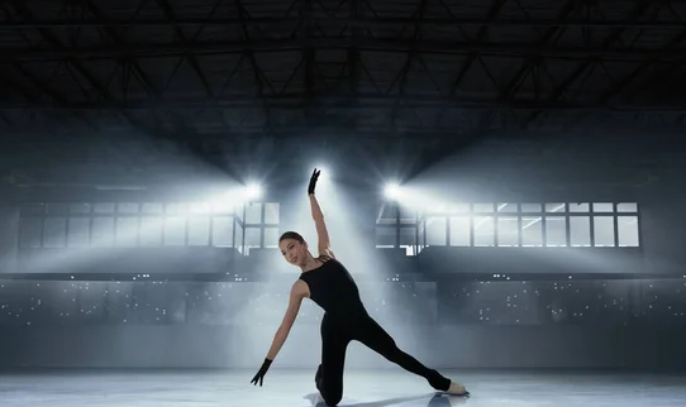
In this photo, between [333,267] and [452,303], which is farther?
[452,303]

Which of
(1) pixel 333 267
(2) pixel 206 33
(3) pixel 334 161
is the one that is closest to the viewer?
(1) pixel 333 267

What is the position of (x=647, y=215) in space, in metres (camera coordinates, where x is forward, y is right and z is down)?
(21.60, 9.68, 0.38)

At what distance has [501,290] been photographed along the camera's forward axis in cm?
1683

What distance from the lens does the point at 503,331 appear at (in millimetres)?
14092

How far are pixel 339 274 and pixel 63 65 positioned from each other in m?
9.65

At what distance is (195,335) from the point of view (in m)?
13.9

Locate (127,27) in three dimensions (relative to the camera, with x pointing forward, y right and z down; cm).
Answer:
(1063, -339, -277)

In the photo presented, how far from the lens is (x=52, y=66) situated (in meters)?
13.1

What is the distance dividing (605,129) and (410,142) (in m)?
4.72

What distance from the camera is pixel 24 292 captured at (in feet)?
53.5

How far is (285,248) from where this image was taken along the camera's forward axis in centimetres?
537

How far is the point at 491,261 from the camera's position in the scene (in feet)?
75.2

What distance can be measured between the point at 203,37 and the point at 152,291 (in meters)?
7.13

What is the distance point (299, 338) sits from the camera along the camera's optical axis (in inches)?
543

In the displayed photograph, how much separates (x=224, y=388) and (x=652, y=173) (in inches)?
557

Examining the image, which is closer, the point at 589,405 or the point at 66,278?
the point at 589,405

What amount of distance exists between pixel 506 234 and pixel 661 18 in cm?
2220

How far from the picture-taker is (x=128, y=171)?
17653mm

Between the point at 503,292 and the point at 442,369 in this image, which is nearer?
the point at 442,369

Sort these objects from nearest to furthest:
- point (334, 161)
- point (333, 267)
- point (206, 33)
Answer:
1. point (333, 267)
2. point (206, 33)
3. point (334, 161)

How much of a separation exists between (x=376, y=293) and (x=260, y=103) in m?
5.08

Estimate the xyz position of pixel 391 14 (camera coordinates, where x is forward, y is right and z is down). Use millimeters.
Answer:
(11515, 826, -3209)
